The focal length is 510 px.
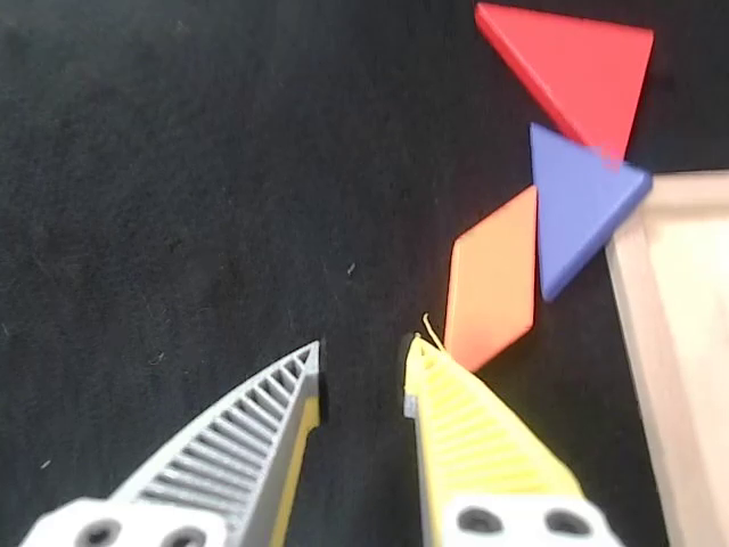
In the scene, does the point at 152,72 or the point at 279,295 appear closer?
the point at 279,295

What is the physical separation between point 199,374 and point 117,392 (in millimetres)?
26

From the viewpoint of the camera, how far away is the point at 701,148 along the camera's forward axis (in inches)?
6.93

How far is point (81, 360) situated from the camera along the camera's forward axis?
16.6 centimetres

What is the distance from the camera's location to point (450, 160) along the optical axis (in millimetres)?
182

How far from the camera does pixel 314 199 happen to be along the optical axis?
181 mm

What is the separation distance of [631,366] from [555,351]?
22 mm

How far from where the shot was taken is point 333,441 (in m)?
0.150

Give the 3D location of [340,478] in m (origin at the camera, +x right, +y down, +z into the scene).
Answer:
(-0.007, 0.058, 0.147)

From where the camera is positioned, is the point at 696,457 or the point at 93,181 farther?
the point at 93,181

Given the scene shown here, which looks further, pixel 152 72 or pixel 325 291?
pixel 152 72

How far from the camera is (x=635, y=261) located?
0.160 metres

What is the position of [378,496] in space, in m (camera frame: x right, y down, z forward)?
(0.004, 0.062, 0.144)

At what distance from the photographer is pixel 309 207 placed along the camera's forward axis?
180 millimetres

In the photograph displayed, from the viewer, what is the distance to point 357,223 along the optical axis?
176 millimetres

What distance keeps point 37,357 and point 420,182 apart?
14.0cm

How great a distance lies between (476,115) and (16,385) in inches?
7.11

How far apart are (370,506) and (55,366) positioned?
11.0 cm

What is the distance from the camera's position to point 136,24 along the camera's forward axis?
219 millimetres

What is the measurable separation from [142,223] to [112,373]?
0.173ft

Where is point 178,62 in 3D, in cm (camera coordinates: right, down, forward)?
(-7.5, -8.6, 21.0)
